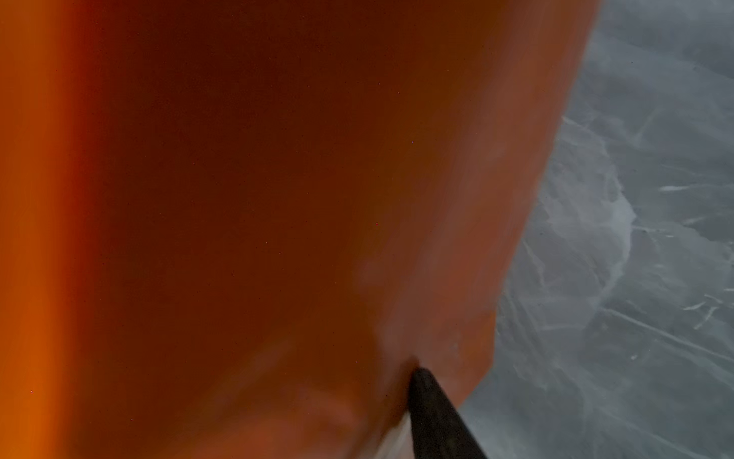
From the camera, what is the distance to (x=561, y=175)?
180 millimetres

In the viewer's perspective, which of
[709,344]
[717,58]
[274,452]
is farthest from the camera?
[717,58]

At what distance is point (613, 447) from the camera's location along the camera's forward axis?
15.8 centimetres

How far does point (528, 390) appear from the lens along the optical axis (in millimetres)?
165

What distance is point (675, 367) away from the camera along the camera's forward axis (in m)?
0.160

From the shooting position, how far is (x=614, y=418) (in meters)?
0.160

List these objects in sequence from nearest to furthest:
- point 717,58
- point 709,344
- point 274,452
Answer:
point 274,452
point 709,344
point 717,58

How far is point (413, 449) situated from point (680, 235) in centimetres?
16.1

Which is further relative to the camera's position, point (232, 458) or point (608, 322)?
point (608, 322)

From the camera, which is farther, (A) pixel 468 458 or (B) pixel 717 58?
(B) pixel 717 58

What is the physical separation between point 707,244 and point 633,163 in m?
0.043

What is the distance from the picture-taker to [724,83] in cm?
17.8

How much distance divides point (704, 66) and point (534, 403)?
0.180m

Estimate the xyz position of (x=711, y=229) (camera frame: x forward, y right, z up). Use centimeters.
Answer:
(16.7, 15.5, 0.1)

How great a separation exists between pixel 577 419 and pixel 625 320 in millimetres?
46

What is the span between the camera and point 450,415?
0.080 meters

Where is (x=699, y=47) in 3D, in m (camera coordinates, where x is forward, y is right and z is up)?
(0.183, 0.172, 0.090)

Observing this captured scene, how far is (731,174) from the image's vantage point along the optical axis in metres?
0.170

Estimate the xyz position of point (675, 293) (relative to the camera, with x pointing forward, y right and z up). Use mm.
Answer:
(164, 135, -25)

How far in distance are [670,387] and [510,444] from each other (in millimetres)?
69

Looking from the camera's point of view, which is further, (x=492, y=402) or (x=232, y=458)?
(x=492, y=402)

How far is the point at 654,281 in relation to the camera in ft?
0.546

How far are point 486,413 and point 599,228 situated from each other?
0.097 m
